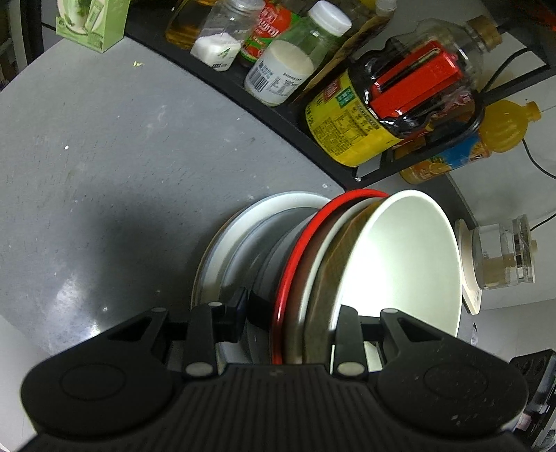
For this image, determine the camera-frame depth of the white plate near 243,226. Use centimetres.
17.7

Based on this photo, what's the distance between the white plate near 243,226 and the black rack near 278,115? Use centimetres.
13.6

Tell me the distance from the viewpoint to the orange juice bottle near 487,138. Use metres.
0.258

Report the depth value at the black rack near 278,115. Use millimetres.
246

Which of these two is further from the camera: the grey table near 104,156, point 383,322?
grey table near 104,156

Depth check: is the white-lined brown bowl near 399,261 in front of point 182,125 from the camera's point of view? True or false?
true

